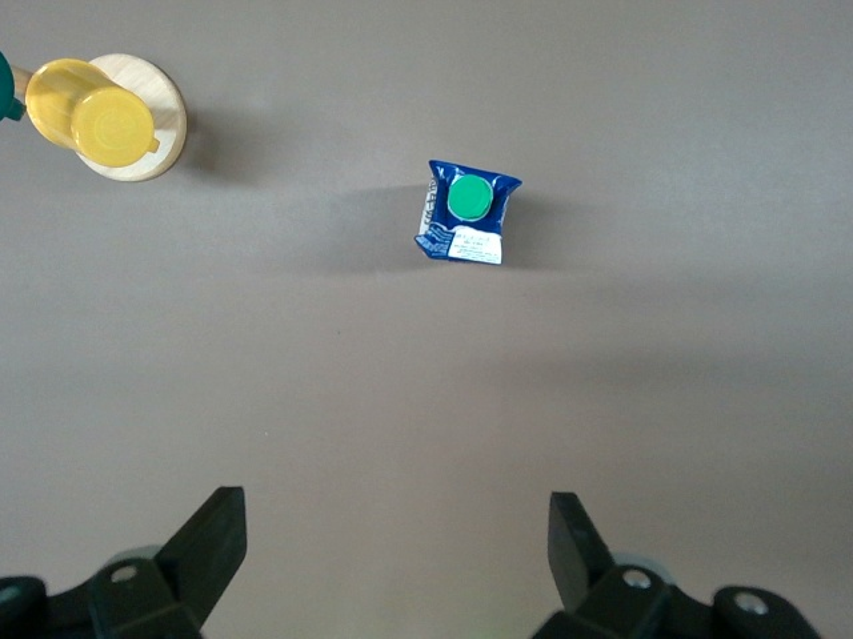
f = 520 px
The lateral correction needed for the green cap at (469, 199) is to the right.
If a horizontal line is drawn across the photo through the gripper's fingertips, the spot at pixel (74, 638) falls below it.
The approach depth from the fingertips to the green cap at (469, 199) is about 22.0 cm.
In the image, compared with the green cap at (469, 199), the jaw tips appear lower.
